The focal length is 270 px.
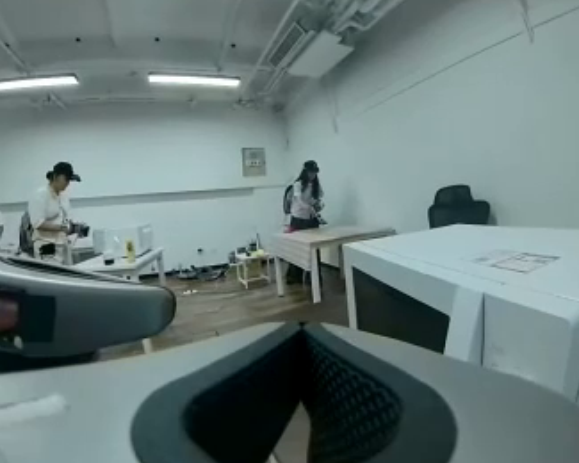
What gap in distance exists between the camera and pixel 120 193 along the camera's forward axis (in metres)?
4.086

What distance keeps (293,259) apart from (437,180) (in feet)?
5.093

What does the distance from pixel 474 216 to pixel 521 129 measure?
0.704 meters

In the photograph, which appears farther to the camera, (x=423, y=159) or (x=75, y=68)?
(x=75, y=68)

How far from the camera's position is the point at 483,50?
1.450m

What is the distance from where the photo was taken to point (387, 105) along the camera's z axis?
2500mm

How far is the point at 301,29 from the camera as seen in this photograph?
2.288 meters

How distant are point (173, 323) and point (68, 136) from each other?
3.678 metres

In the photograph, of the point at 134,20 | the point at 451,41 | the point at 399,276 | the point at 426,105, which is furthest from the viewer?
the point at 134,20

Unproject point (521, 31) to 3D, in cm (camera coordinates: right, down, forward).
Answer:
(158.9, -132.9, 114.4)

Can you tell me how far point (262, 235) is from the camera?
16.497 feet

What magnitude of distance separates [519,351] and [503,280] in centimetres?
6.5

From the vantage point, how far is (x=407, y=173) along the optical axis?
96.08 inches

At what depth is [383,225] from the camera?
2.871 metres

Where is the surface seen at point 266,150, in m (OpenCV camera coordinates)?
(-0.452, -1.528, 4.922)

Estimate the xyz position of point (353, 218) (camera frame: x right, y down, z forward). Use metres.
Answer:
(0.820, -0.164, 3.376)

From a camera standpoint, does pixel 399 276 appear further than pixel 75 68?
No

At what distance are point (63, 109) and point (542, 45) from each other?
611.4 centimetres

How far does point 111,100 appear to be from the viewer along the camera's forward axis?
3.735m

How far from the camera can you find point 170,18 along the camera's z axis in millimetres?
2439

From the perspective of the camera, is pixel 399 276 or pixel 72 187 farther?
pixel 72 187

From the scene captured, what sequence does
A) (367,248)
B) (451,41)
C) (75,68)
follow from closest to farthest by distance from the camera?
1. (367,248)
2. (451,41)
3. (75,68)

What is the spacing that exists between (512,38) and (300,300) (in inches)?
123.45
